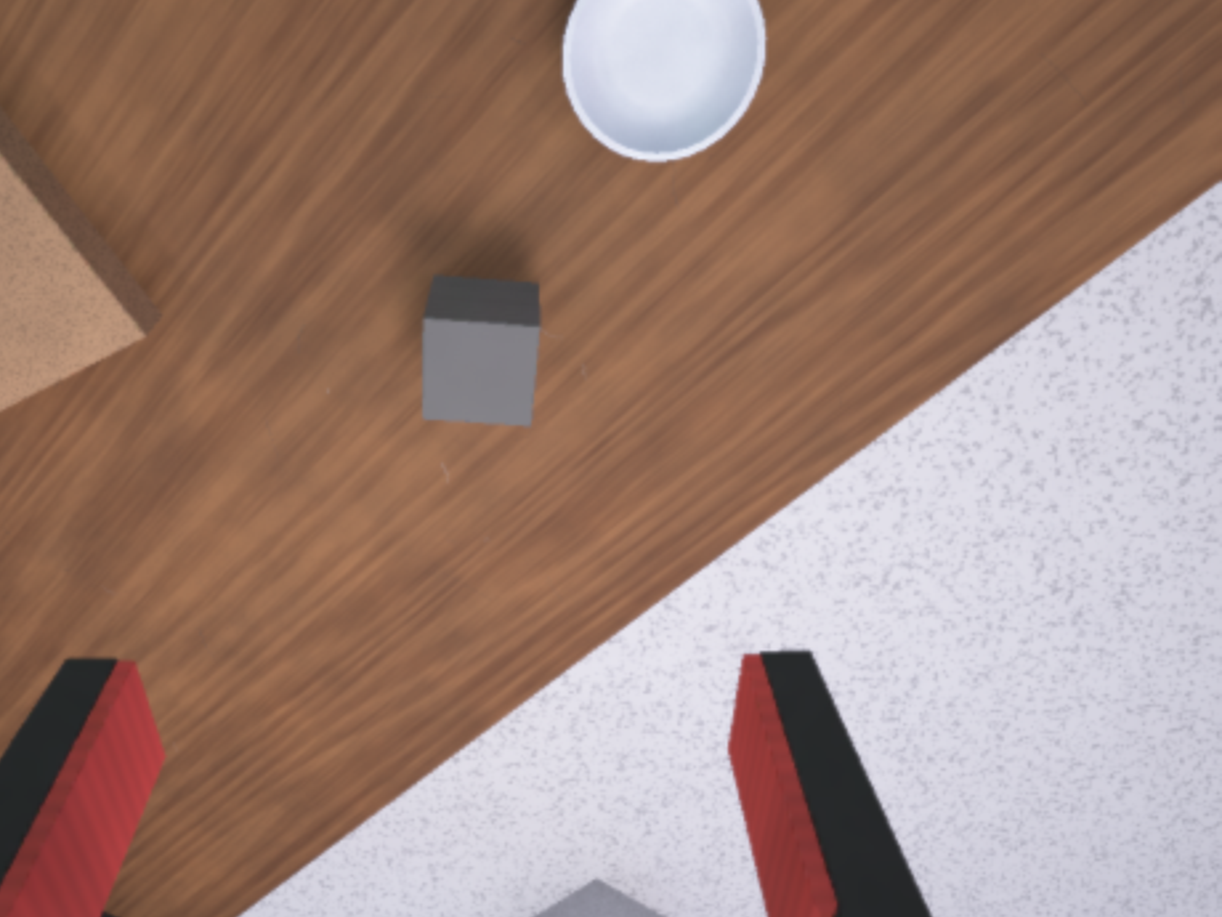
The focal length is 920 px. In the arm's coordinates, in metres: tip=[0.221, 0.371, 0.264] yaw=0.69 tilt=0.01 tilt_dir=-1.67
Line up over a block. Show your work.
Block: at (479, 349)
Going straight down, the gripper lands at: (506, 110)
Error right in the picture ≈ -0.012 m
Error up in the picture ≈ -0.087 m
Picture right, in the arm's axes = (cos(yaw), sin(yaw)) = (cos(0.69), sin(0.69)) = (0.771, 0.637)
Picture up, in the arm's axes = (-sin(yaw), cos(yaw)) = (-0.637, 0.771)
Move = error right · picture right + error up · picture up = -0.012 · (0.771, 0.637) + (-0.087) · (-0.637, 0.771) = (0.046, -0.075) m
Target = tip + move = (0.221, 0.371) + (0.046, -0.075) = (0.267, 0.296) m
Distance to move = √(0.046² + (-0.075)²) = 0.088 m
Lined up before moving (within 0.02 m)? 0.088 ≥ 0.02, so no
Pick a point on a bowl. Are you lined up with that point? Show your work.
Bowl: at (662, 51)
Going straight down, the gripper lands at: (506, 110)
Error right in the picture ≈ 0.063 m
Error up in the picture ≈ 0.023 m
Picture right, in the arm's axes = (cos(yaw), sin(yaw)) = (cos(0.69), sin(0.69)) = (0.771, 0.637)
Picture up, in the arm's axes = (-sin(yaw), cos(yaw)) = (-0.637, 0.771)
Move = error right · picture right + error up · picture up = 0.063 · (0.771, 0.637) + 0.023 · (-0.637, 0.771) = (0.034, 0.058) m
Target = tip + move = (0.221, 0.371) + (0.034, 0.058) = (0.255, 0.429) m
Distance to move = √(0.034² + 0.058²) = 0.067 m
Lined up (within 0.02 m)? 0.067 ≥ 0.02, so no
